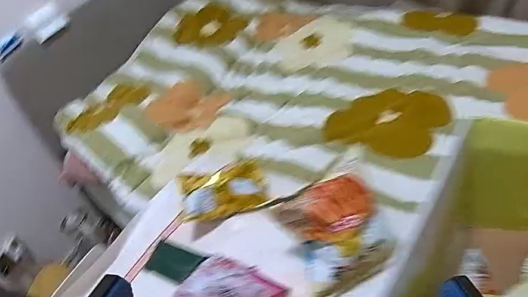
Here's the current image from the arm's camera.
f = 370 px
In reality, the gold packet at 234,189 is 6.0 cm wide.
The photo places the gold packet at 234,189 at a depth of 46.2 cm.
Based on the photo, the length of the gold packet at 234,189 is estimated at 11.1 cm.
